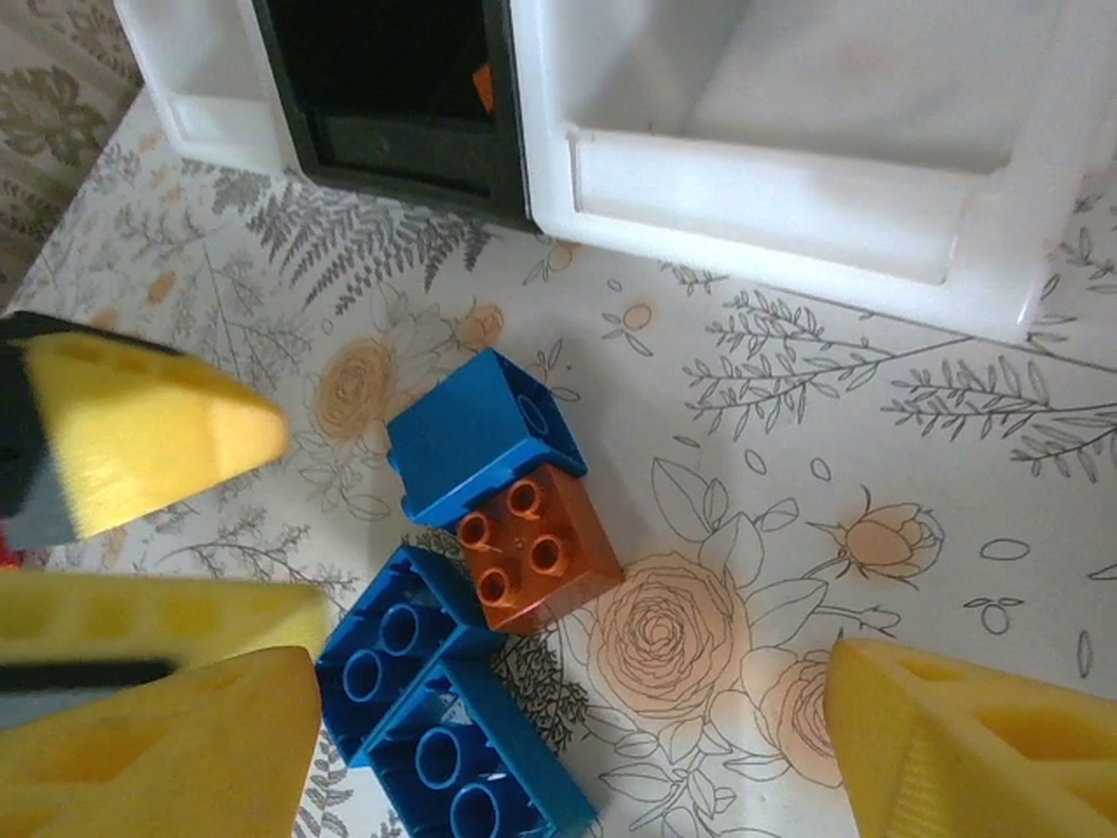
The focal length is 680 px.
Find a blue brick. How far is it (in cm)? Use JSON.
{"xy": [486, 426], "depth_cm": 17.2}
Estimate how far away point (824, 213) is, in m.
0.137
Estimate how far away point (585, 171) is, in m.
0.170
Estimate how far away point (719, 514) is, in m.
0.168
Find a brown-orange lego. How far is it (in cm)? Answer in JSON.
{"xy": [541, 557], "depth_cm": 16.4}
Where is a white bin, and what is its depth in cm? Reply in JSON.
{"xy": [979, 131], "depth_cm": 16.5}
